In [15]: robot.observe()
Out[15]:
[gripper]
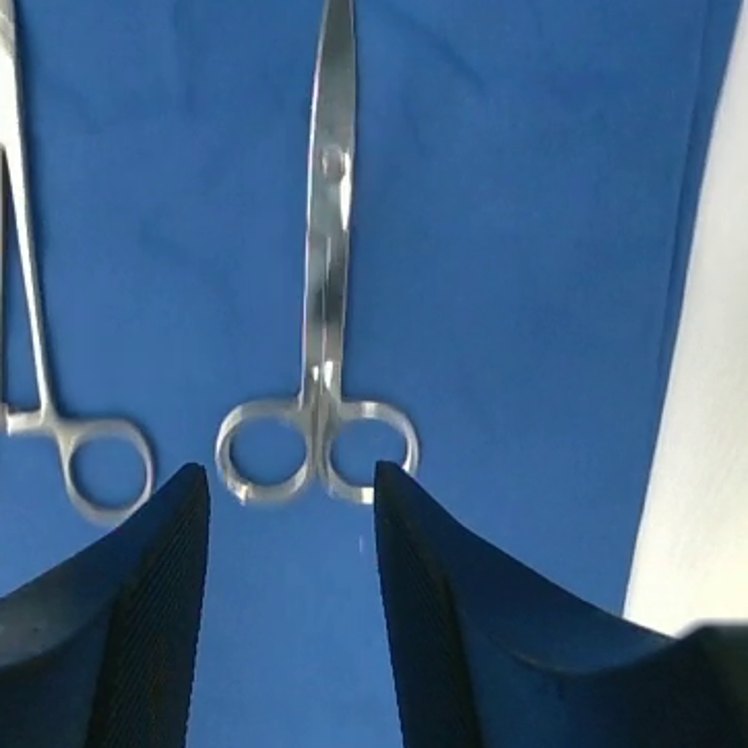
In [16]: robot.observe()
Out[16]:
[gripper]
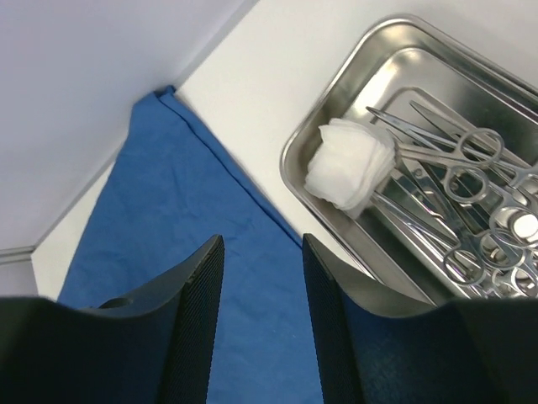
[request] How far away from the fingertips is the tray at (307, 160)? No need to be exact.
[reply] 17cm
